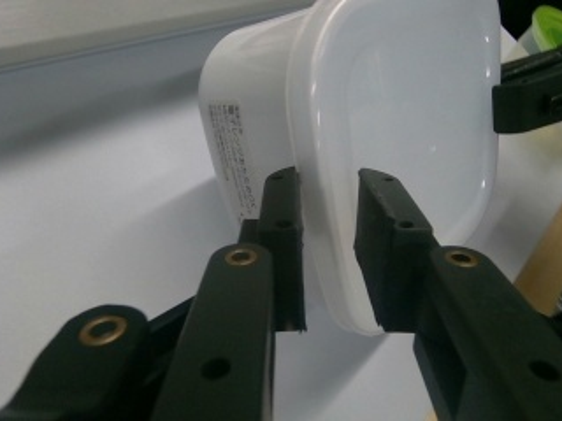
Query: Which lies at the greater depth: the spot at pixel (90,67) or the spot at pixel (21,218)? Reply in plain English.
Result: The more distant is the spot at pixel (90,67).
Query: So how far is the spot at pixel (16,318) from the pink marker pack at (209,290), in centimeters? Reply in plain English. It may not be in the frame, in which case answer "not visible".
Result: not visible
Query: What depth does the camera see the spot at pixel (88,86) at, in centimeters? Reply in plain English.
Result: 18.9 cm from the camera.
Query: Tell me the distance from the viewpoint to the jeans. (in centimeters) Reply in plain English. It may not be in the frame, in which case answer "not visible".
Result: not visible
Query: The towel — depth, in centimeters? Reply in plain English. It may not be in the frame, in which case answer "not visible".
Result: not visible
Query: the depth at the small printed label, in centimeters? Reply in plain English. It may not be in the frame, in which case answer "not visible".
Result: Approximately 15.4 cm.
